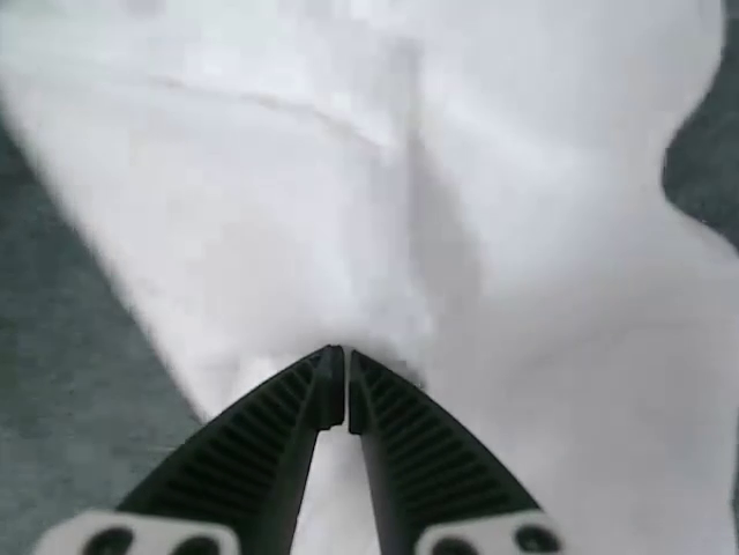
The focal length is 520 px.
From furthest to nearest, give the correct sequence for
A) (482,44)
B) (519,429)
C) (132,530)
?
(519,429) → (482,44) → (132,530)

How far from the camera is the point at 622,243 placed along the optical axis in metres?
0.131

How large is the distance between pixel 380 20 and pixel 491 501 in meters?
0.097

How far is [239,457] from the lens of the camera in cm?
9.1

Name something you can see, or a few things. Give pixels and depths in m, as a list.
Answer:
- white shirt [382, 175]: 0.125 m

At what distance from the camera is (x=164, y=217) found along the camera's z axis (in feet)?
0.428

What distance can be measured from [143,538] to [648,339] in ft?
0.421

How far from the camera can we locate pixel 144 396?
15.4 cm

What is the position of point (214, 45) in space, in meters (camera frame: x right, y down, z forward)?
(-0.036, -0.051, 0.114)

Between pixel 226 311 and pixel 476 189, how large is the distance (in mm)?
73

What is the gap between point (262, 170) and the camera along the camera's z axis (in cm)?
12.5

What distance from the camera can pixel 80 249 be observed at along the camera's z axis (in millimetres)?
134

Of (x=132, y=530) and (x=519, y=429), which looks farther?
(x=519, y=429)

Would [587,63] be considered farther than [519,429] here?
No

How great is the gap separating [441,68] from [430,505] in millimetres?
89

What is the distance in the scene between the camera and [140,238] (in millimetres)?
133

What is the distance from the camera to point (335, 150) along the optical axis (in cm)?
12.3

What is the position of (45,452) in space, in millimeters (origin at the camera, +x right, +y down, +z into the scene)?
(-106, 55, 164)
